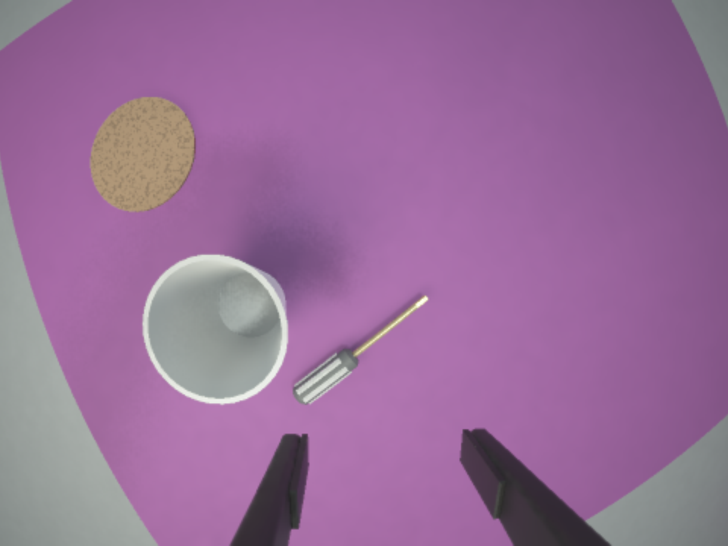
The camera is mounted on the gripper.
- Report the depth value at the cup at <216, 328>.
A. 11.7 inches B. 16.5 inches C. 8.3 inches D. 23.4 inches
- A.
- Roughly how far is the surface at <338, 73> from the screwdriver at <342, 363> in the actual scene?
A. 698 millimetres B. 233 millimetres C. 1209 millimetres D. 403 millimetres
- B.
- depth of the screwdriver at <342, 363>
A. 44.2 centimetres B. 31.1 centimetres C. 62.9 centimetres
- B.
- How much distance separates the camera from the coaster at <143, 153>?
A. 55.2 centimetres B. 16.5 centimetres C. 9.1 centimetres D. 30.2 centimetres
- D.
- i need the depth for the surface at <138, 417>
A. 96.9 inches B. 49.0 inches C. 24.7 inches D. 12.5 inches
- D.
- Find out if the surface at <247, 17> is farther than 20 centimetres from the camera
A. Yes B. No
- A.
